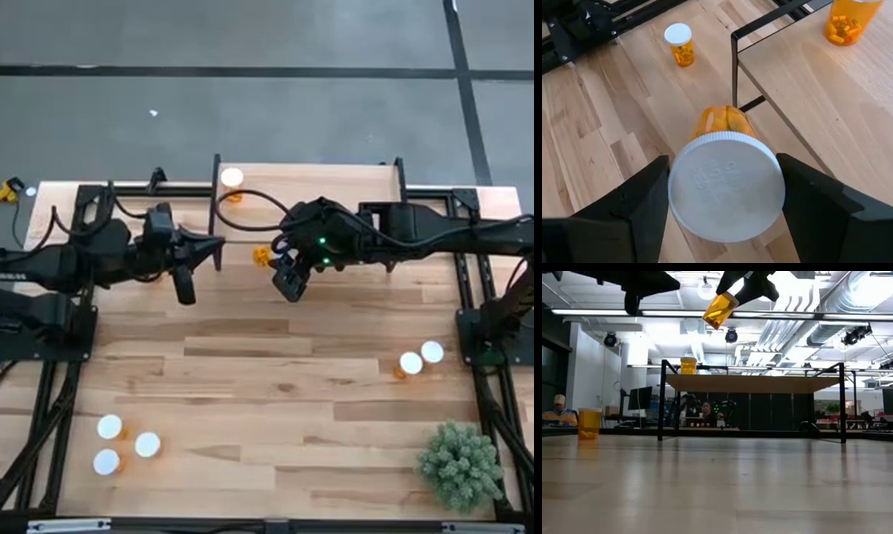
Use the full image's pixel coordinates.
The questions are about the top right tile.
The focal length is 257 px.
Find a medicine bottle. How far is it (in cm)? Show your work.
Position in the image: (727, 186)
Opposite edges: (681, 149), (780, 211)
Apparent size = √((780 − 681)² + (211 − 149)²) = 117 px
Actual size ≈ 4.3 cm
Distance = focal length × actual size / apparent size = 257 × 4.3 / 117 = 9.4 cm
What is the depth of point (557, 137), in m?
0.441
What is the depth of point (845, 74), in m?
0.255
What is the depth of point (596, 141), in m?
0.428
